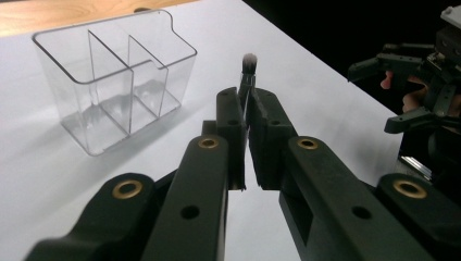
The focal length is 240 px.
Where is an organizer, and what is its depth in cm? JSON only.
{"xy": [117, 61], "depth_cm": 20.0}
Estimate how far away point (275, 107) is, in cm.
10.1
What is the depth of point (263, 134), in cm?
9.0
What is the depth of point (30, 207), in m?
0.194
